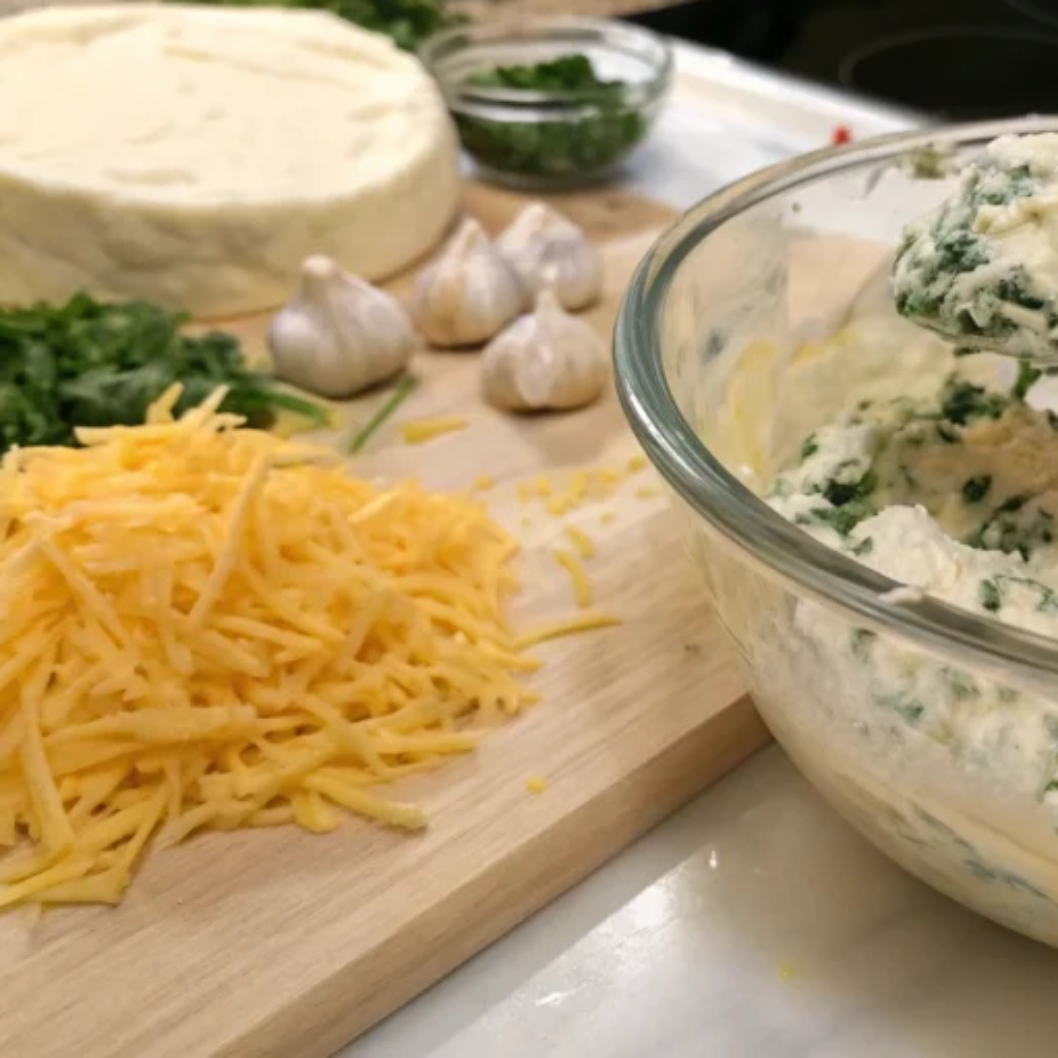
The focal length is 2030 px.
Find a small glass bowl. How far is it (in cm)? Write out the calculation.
Position in the image: (543, 112)
Opposite edges: (446, 100), (665, 98)
Apparent size = sqrt((665 - 446)^2 + (100 - 98)^2) = 219 px
Actual size ≈ 7.8 cm
Depth = focal length * actual size / apparent size = 2030 * 7.8 / 219 = 72.3 cm
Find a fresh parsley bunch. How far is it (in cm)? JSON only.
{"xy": [359, 3], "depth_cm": 79.3}
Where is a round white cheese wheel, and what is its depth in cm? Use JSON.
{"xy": [193, 152], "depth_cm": 64.6}
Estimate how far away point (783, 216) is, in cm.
51.6
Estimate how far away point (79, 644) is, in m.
0.44
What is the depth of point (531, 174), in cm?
72.0
